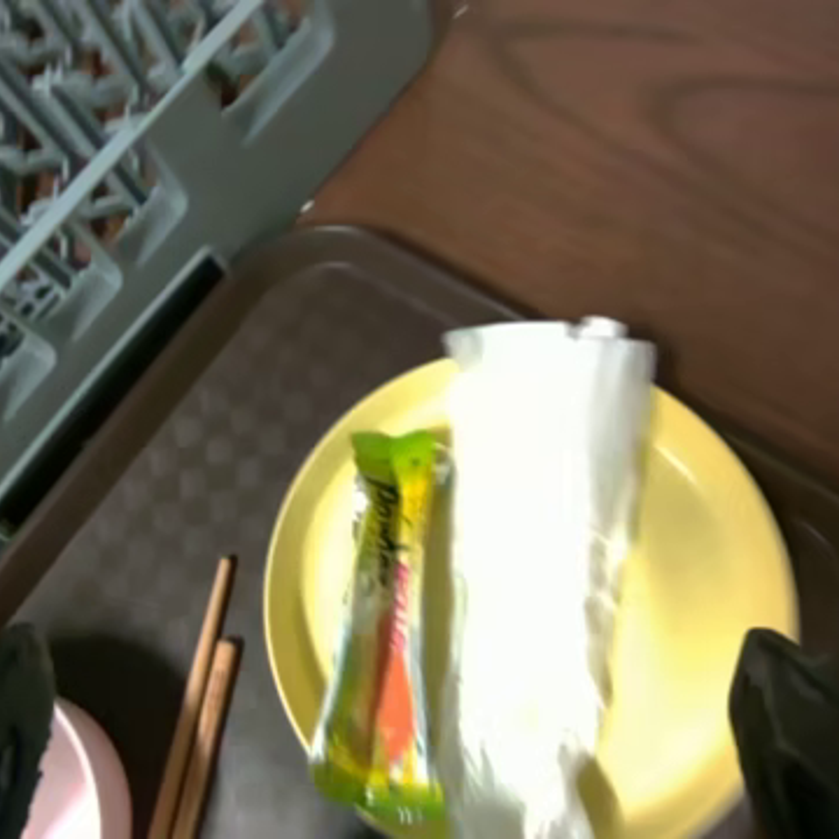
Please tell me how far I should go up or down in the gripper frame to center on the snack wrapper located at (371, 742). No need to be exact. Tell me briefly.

It's 14 centimeters down.

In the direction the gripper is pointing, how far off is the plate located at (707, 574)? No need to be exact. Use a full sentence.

The fingertips would draw even with the plate located at (707, 574) after a forward move of 15 centimeters.

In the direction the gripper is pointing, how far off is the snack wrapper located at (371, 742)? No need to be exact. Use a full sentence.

The fingertips would draw even with the snack wrapper located at (371, 742) after a forward move of 12 centimeters.

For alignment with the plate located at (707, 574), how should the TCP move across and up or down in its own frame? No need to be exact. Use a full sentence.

The gripper should go 12 centimeters to the right and 9 centimeters down.

